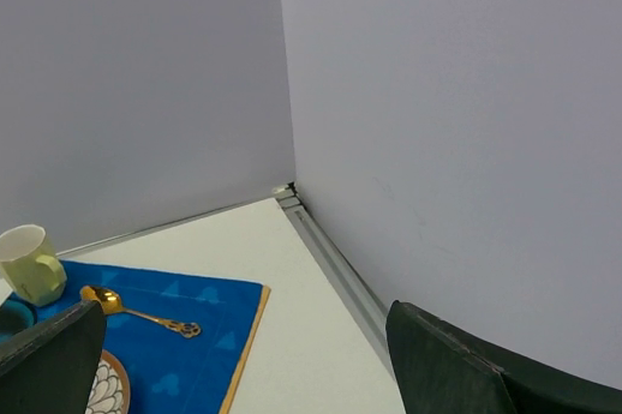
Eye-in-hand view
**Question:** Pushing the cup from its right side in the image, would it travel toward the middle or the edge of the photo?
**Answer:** the edge

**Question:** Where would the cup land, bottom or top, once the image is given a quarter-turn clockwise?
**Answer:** top

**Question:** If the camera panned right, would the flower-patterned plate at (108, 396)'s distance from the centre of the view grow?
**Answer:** yes

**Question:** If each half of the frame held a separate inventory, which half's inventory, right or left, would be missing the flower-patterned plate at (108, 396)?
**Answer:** right

